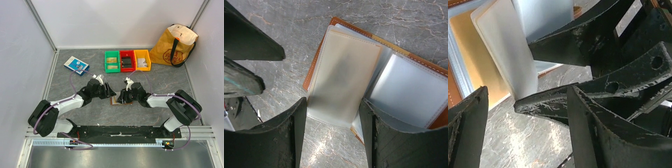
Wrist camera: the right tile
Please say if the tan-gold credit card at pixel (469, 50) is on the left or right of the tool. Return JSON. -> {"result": "left"}
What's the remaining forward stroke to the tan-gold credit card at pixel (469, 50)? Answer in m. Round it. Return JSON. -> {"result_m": 0.05}
